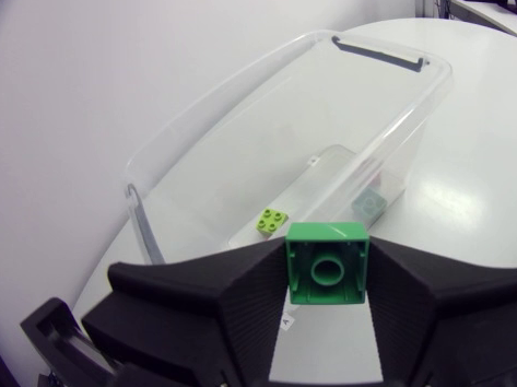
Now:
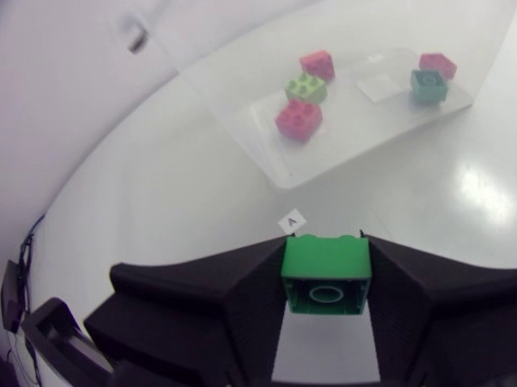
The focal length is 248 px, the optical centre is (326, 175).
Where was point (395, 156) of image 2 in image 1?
hidden
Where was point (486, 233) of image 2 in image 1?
hidden
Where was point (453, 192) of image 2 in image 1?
hidden
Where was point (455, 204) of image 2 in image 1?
hidden
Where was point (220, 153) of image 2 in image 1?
hidden
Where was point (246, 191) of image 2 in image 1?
hidden
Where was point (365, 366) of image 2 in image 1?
out of view
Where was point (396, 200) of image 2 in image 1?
hidden
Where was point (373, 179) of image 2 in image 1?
hidden
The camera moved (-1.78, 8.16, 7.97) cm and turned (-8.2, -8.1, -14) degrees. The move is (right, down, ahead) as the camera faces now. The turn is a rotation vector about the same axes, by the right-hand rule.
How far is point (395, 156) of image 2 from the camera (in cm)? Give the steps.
Match in image 1: hidden, so can't triangulate
Estimated depth ≈ 20.6 cm
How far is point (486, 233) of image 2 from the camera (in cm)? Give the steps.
Match in image 1: hidden, so can't triangulate
Estimated depth ≈ 15.7 cm
